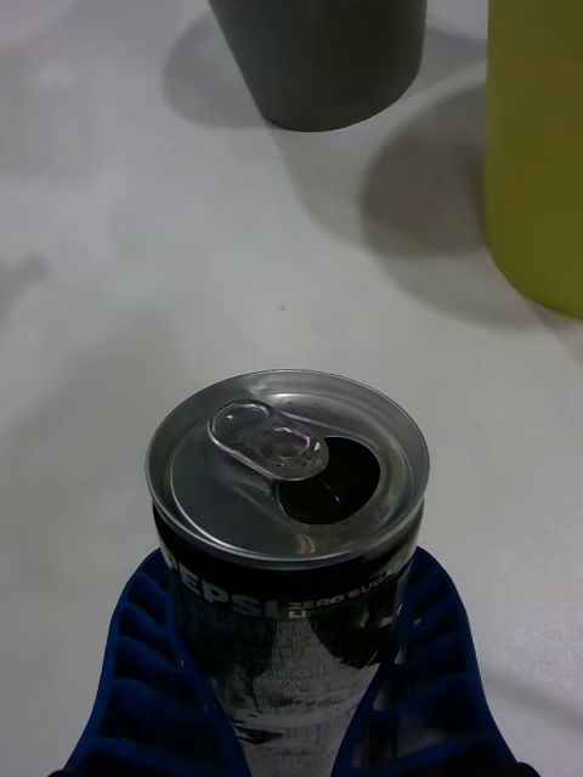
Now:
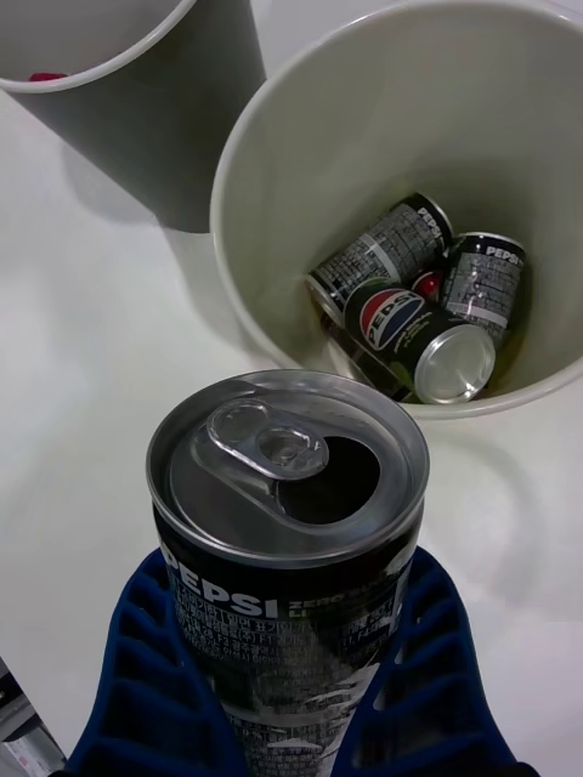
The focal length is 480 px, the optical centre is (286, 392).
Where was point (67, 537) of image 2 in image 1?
[93, 473]
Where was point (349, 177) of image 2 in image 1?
out of view
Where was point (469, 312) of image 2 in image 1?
out of view
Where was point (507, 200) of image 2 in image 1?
out of view
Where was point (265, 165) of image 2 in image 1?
out of view
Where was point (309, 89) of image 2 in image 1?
out of view
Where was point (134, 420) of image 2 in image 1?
[209, 326]
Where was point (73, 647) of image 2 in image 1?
[72, 636]
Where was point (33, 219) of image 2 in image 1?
[120, 129]
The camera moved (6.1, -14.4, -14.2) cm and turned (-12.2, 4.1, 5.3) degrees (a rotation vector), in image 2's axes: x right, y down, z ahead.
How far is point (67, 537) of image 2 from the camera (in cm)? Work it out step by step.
Match in image 1: (93, 473)
Lens distortion: small
Corrected for the turn = (93, 473) rotated by (12.2, -4.1, -5.3) degrees = (59, 390)
Parallax in y = 390 - 537 = -147 px
Pixels from centre = 390 - 392 = -2 px
Depth = (focal length * move down - pixels from centre * move ahead) / parallax = (480 * (-14.4) - (-2) * (-14.2)) / (-147) = (-6912 - 28.4) / (-147) = -6940.4 / (-147) = 47.2 cm
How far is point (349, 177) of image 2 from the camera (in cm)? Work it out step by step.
Match in image 1: out of view, so can't triangulate
Depth by eye: about 31.6 cm
